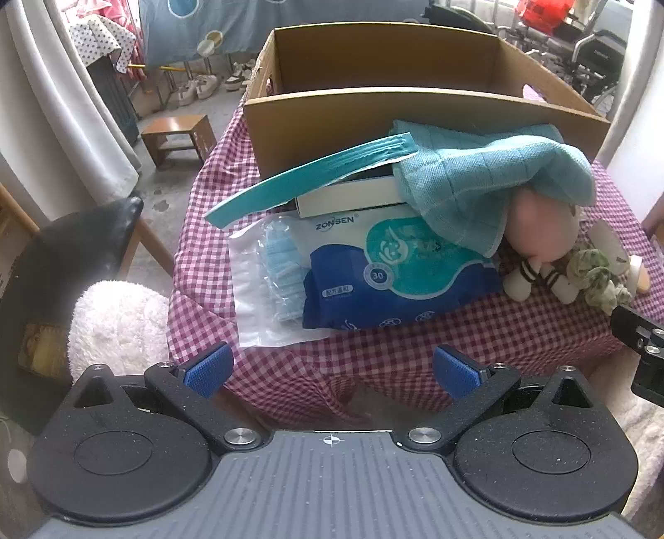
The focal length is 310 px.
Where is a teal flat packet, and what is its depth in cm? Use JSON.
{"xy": [307, 174], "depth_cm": 13.9}
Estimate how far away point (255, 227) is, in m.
0.261
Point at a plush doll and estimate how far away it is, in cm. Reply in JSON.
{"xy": [540, 245], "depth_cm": 19.7}
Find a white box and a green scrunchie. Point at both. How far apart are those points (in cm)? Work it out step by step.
White box: pixel (349, 199), depth ≈ 20.3 cm
Green scrunchie: pixel (598, 278), depth ≈ 18.8 cm
Gap in the image plane ≈ 21.5 cm
Depth gap = 20.3 - 18.8 = 1.5 cm
Total distance = √(gap in the image plane² + depth gap²) = √(21.5² + 1.5²) = 21.6 cm
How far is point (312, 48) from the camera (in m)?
0.367
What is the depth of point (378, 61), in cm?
38.8
